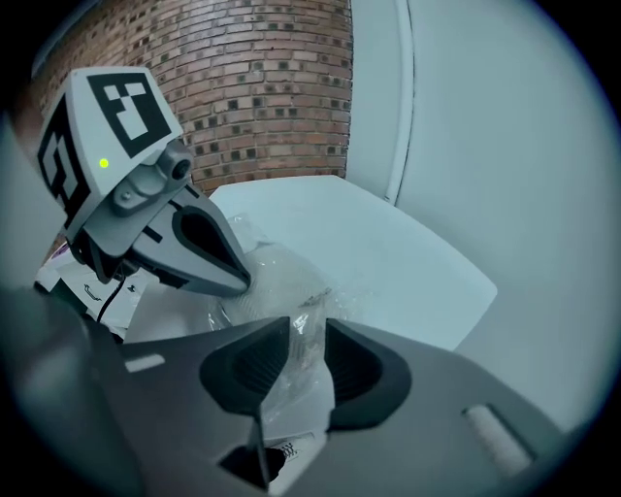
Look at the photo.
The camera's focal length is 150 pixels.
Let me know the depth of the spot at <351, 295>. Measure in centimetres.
17.6 cm

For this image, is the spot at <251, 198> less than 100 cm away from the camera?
Yes

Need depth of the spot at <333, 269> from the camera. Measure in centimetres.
21.3 cm

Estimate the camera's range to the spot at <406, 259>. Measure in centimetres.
22.5 cm

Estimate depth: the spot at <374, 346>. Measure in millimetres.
62 mm

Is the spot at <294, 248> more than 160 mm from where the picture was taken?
Yes

